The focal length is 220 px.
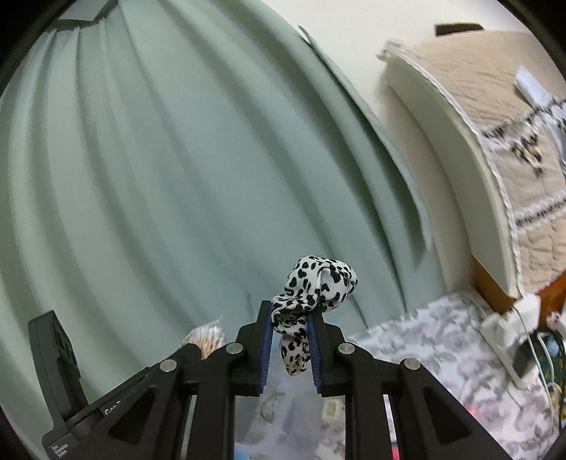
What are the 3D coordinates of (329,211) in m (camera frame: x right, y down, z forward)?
(0.085, -0.074, 0.409)

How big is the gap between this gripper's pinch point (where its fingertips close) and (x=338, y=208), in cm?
31.4

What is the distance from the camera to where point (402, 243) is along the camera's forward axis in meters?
0.408

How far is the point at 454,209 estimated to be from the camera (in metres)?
0.350

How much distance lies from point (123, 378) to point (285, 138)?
61.5cm

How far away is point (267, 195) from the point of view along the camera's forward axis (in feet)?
1.525

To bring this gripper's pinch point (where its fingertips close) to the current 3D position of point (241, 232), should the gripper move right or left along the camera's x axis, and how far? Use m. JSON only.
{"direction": "left", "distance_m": 0.100}

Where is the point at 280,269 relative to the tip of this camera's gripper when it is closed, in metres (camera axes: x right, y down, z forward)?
(-0.013, 0.010, 0.374)

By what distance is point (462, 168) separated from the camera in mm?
253

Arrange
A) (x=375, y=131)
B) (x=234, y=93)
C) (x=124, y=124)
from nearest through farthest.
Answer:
(x=375, y=131)
(x=234, y=93)
(x=124, y=124)

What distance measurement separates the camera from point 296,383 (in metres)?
0.321

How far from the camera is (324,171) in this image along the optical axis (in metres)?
0.383

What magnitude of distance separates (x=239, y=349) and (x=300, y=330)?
0.049 metres

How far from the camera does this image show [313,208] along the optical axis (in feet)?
1.391

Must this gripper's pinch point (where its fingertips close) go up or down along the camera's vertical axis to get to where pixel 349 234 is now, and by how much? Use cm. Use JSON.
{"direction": "up", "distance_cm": 6.7}

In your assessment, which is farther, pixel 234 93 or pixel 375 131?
pixel 234 93

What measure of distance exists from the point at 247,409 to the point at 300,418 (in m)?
0.217

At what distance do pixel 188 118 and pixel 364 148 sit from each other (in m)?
0.403

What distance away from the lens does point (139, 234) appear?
493 millimetres

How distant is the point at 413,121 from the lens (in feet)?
1.060

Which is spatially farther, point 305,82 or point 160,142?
point 160,142

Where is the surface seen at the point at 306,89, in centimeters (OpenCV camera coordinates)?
(4.1, -31.1, 33.8)

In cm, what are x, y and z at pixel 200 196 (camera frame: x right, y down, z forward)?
(-20.9, -13.1, 49.4)

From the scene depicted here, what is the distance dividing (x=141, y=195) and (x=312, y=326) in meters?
0.581

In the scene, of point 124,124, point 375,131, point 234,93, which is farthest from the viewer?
point 124,124

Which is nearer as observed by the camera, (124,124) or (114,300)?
(114,300)

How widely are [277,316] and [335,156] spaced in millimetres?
362
